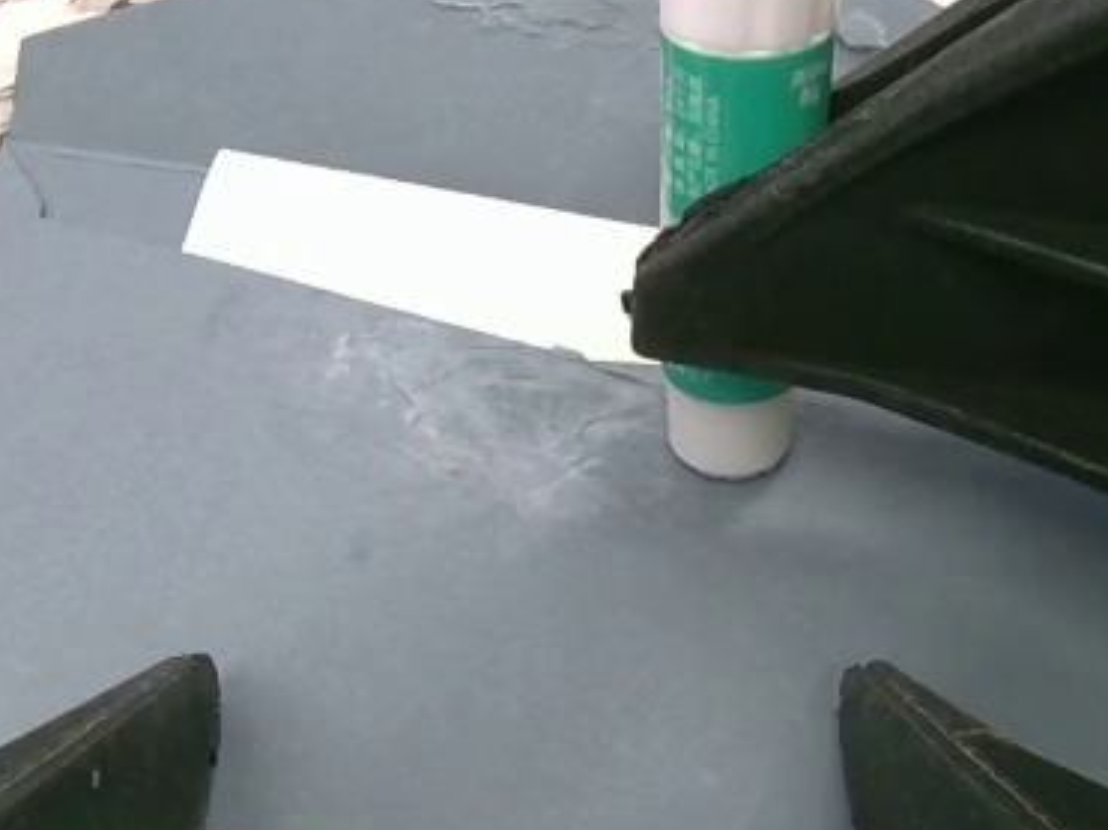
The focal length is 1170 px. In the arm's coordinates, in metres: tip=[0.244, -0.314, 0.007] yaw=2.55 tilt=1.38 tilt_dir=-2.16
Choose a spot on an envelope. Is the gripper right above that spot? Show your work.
Envelope: at (536, 661)
Where the gripper would land: (524, 705)
Gap right in the picture ≈ 0.001 m
Gap up in the picture ≈ 0.007 m
Picture right, in the arm's axes = (cos(yaw), sin(yaw)) = (cos(2.55), sin(2.55)) = (-0.830, 0.558)
Picture up, in the arm's axes = (-sin(yaw), cos(yaw)) = (-0.558, -0.830)
Move = gap right × picture right + gap up × picture up = 0.001 × (-0.830, 0.558) + 0.007 × (-0.558, -0.830) = (-0.005, -0.005) m
Target = tip + move = (0.244, -0.314) + (-0.005, -0.005) = (0.239, -0.319) m
Length of the move = √((-0.005)² + (-0.005)²) = 0.007 m
Lined up (within 0.02 m)? 0.007 < 0.02, so yes
